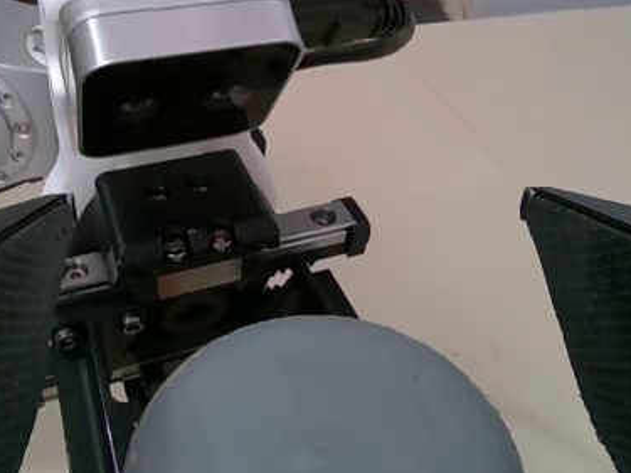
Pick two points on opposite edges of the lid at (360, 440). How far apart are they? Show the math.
Physical size ≈ 5.0 cm
Opposite edges: (133, 440), (512, 440)
Size in pixels = 512 - 133 = 379 px
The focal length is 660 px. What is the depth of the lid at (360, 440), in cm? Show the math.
Distance = focal length · physical size / size in pixels = 660 · 5.0 / 379 = 8.7 cm
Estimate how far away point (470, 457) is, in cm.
8.2
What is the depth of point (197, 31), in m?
0.110
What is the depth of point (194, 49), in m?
0.109
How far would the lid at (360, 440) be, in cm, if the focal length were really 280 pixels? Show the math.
Distance = focal length · physical size / size in pixels = 280 · 5.0 / 379 = 3.7 cm
